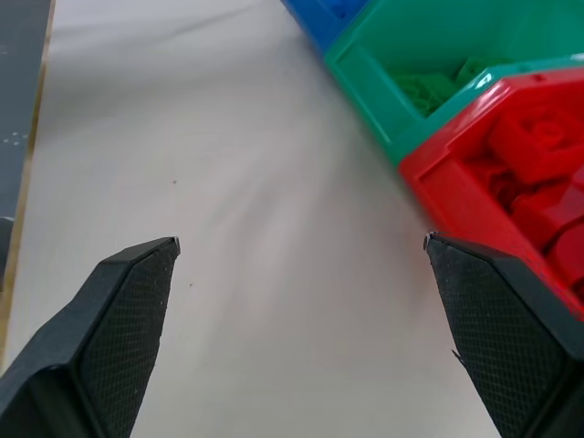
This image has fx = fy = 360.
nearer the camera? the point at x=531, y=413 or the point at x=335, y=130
the point at x=531, y=413

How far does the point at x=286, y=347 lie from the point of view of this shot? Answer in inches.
~6.7 inches

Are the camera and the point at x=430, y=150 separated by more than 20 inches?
no

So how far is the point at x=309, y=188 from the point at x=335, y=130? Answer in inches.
~2.4 inches

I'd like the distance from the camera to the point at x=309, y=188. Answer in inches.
~9.2 inches

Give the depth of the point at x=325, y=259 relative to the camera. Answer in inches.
~7.9 inches

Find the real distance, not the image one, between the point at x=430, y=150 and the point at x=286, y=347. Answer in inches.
~4.8 inches

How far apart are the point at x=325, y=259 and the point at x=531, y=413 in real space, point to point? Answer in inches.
~5.5 inches

